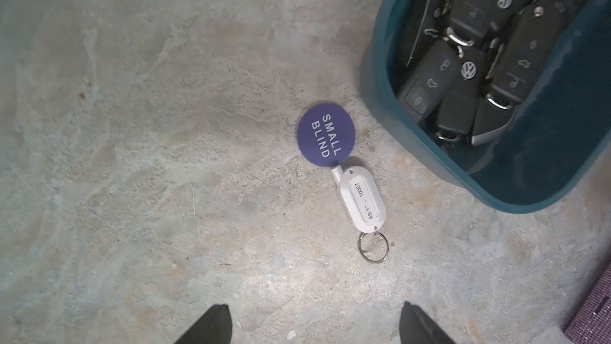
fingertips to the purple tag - 4.9 in
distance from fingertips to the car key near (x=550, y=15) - 9.6 in
